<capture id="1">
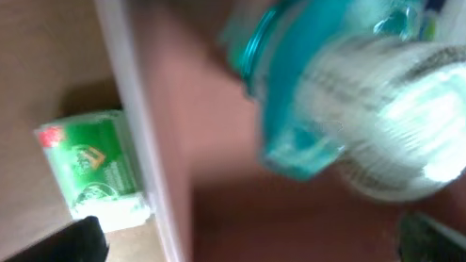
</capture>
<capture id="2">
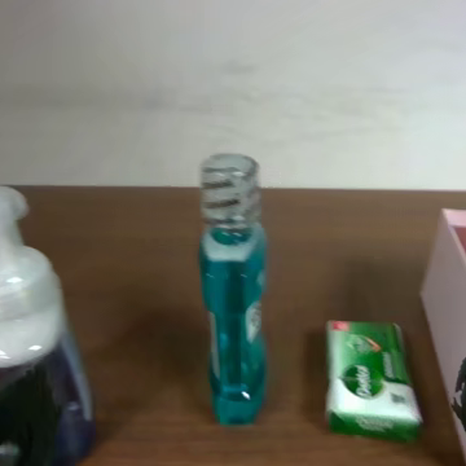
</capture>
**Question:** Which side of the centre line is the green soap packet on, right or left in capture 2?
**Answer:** right

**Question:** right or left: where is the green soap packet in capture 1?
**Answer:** left

